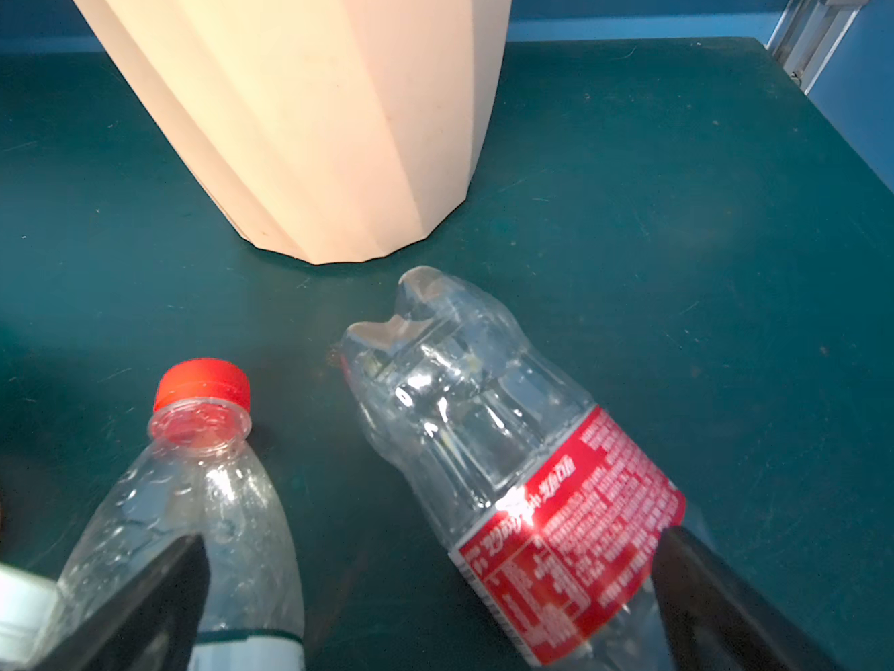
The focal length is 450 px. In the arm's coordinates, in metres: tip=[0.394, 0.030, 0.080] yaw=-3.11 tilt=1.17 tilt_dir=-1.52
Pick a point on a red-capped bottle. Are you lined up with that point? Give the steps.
Red-capped bottle: pixel (198, 458)
Spot straight below the gripper: (417, 614)
Offset right in the picture ~ -0.064 m
Offset up in the picture ~ 0.032 m
Picture right, in the arm's axes = (cos(yaw), sin(yaw)) = (cos(-3.11), sin(-3.11)) = (-1.000, -0.032)
Picture up, in the arm's axes = (-sin(yaw), cos(yaw)) = (0.032, -1.000)
Move = offset right * picture right + offset up * picture up = -0.064 * (-1.000, -0.032) + 0.032 * (0.032, -1.000) = (0.065, -0.030) m
Target = tip + move = (0.394, 0.030) + (0.065, -0.030) = (0.459, 0.000) m
Length of the move = sqrt(0.065**2 + (-0.030)**2) = 0.072 m
Lined up (within 0.02 m)? 0.072 >= 0.02, so no
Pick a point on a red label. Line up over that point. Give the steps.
Red label: pixel (581, 536)
Spot straight below the gripper: (417, 614)
Offset right in the picture ~ 0.039 m
Offset up in the picture ~ 0.007 m
Picture right, in the arm's axes = (cos(yaw), sin(yaw)) = (cos(-3.11), sin(-3.11)) = (-1.000, -0.032)
Picture up, in the arm's axes = (-sin(yaw), cos(yaw)) = (0.032, -1.000)
Move = offset right * picture right + offset up * picture up = 0.039 * (-1.000, -0.032) + 0.007 * (0.032, -1.000) = (-0.039, -0.008) m
Target = tip + move = (0.394, 0.030) + (-0.039, -0.008) = (0.355, 0.022) m
Length of the move = sqrt((-0.039)**2 + (-0.008)**2) = 0.040 m
Lined up to begin with (within 0.02 m)? 0.040 >= 0.02, so no
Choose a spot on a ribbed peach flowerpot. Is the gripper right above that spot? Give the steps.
Ribbed peach flowerpot: pixel (311, 80)
Spot straight below the gripper: (417, 614)
Offset right in the picture ~ -0.030 m
Offset up in the picture ~ 0.123 m
Picture right, in the arm's axes = (cos(yaw), sin(yaw)) = (cos(-3.11), sin(-3.11)) = (-1.000, -0.032)
Picture up, in the arm's axes = (-sin(yaw), cos(yaw)) = (0.032, -1.000)
Move = offset right * picture right + offset up * picture up = -0.030 * (-1.000, -0.032) + 0.123 * (0.032, -1.000) = (0.034, -0.122) m
Target = tip + move = (0.394, 0.030) + (0.034, -0.122) = (0.428, -0.092) m
Length of the move = sqrt(0.034**2 + (-0.122)**2) = 0.127 m
Lined up (within 0.02 m)? 0.127 >= 0.02, so no
